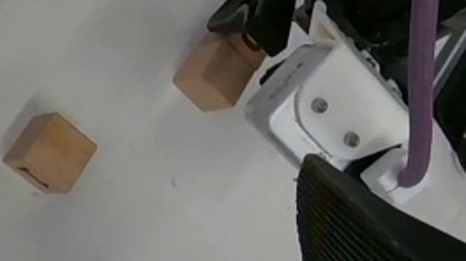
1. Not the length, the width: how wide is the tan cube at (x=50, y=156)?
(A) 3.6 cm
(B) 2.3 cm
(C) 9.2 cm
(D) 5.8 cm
A
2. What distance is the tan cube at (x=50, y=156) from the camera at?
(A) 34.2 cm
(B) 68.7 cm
A
